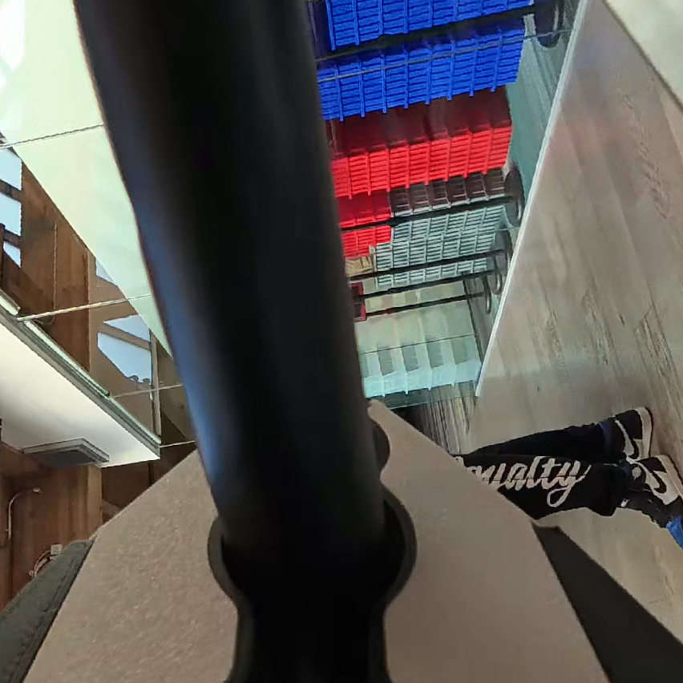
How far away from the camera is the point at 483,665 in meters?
0.069

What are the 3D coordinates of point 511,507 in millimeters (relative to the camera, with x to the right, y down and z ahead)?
(26, 26, 97)

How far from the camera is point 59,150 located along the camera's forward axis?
226.8 cm

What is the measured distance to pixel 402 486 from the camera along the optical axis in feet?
0.334

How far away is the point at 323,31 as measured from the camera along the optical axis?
268.5cm

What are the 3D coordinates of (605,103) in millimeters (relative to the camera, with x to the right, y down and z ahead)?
(759, -651, 2048)

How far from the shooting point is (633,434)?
1.898 metres

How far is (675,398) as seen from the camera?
173.6 centimetres

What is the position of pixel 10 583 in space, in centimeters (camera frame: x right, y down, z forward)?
(-224.8, 166.1, 409.3)

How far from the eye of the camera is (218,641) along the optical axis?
0.234 ft

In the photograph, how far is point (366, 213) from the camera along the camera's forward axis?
10.673 feet

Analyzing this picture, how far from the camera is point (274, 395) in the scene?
74mm
